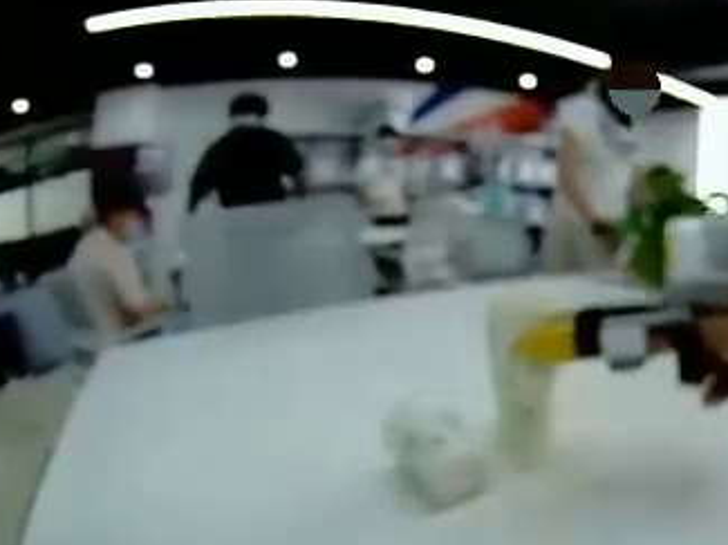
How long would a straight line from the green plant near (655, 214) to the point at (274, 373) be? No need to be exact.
69 cm
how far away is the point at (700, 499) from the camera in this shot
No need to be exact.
29 cm
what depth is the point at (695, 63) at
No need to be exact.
410 cm
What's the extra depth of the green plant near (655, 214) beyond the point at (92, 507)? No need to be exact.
35 cm
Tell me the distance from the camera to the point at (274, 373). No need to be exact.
71 cm
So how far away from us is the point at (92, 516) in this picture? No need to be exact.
36 cm
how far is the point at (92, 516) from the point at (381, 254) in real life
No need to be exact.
268 cm
